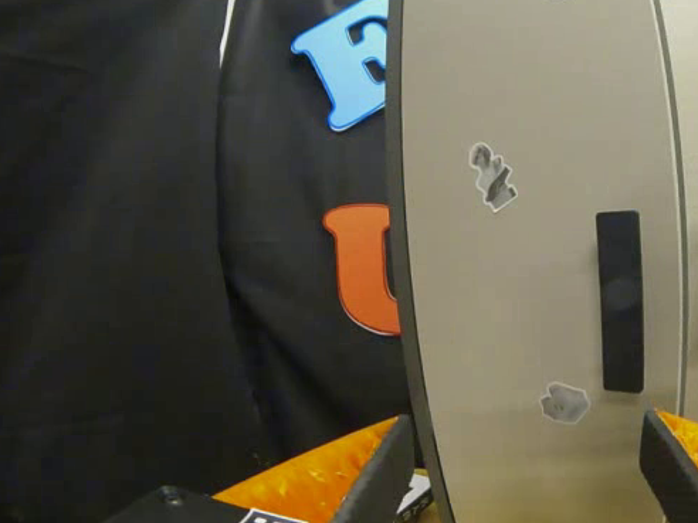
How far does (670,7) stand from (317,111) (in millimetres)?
971

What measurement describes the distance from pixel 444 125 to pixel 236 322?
0.930m

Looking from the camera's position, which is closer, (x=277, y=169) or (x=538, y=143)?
(x=538, y=143)

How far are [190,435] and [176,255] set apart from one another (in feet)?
1.526

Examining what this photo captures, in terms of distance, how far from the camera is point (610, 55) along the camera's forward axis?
0.259 m

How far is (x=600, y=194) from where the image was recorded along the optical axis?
0.285 m

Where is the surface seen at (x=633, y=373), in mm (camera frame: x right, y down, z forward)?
(202, 102, 279)

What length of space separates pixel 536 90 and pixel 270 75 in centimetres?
99.7

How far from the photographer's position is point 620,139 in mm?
265

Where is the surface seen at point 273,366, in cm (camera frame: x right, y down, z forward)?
(-21.8, 30.7, 117.5)

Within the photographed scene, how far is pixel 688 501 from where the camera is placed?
0.260 feet

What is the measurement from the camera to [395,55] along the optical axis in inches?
17.33

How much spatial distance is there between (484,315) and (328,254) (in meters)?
0.743

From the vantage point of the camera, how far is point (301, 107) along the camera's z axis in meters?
1.128

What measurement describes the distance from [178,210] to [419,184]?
2.540ft

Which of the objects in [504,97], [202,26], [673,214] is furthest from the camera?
[202,26]

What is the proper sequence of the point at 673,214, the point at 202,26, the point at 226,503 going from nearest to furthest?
the point at 226,503
the point at 673,214
the point at 202,26

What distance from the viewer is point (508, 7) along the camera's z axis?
0.325 metres

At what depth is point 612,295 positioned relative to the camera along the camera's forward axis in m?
0.281

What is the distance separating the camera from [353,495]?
0.106 metres

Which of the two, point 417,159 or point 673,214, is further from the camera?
point 417,159

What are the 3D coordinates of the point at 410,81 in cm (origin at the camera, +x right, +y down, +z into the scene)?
(5.1, -20.5, 42.6)

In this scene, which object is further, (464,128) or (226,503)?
(464,128)
